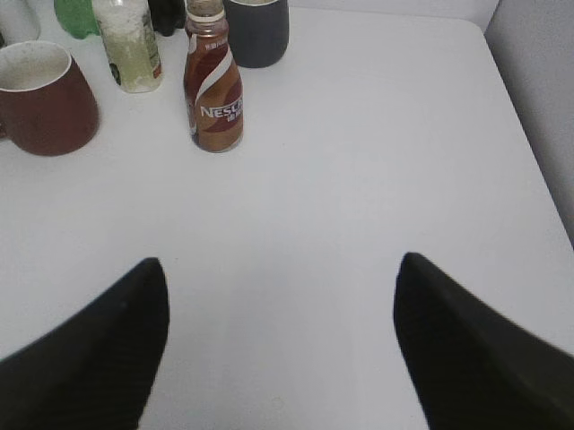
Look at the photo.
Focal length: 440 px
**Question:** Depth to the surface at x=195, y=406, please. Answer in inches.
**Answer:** 12.3 in.

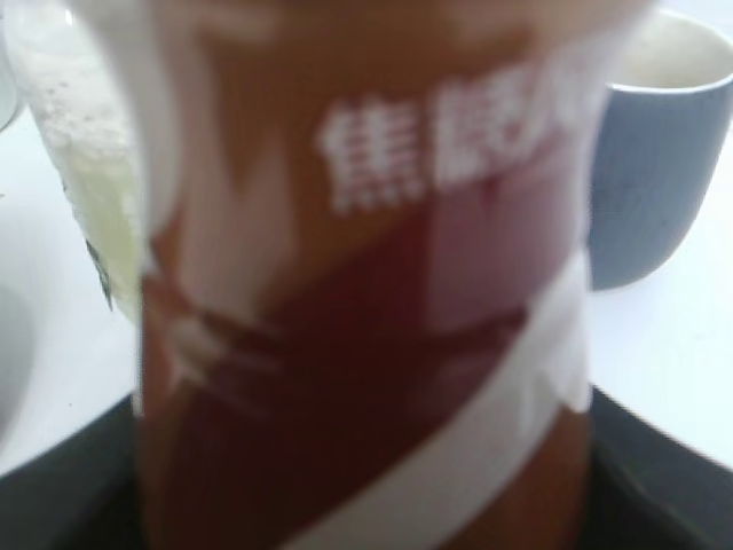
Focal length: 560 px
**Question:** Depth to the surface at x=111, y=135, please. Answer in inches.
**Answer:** 5.3 in.

